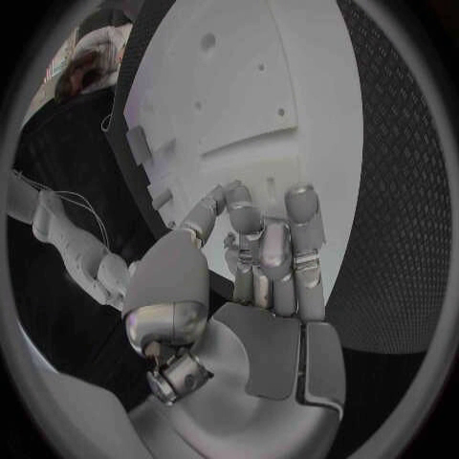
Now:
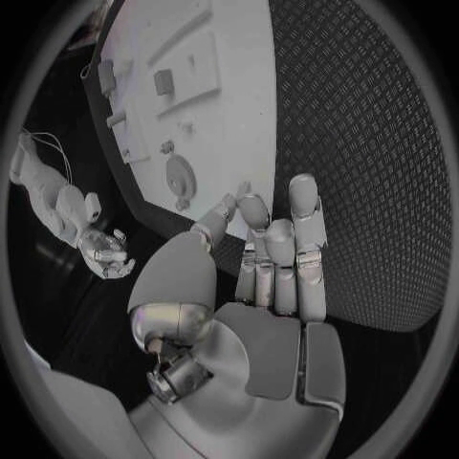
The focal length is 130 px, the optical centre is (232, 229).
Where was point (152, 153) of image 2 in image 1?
hidden
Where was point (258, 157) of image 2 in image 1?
[325, 266]
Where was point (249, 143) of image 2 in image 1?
[319, 257]
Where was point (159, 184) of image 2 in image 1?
[210, 255]
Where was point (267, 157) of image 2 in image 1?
[332, 267]
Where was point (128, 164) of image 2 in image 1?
[169, 225]
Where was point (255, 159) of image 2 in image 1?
[322, 267]
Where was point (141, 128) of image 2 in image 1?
[191, 209]
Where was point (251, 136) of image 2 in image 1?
[322, 253]
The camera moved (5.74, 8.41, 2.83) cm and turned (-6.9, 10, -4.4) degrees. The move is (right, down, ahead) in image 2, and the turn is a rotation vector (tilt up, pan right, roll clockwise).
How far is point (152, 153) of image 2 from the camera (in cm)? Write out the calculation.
Same point in image 1: hidden, so can't triangulate
Estimated depth ≈ 20.0 cm
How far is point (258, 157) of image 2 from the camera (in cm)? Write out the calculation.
Same point in image 1: (325, 266)
Lens distortion: too large to triangulate
Estimated depth ≈ 12.1 cm
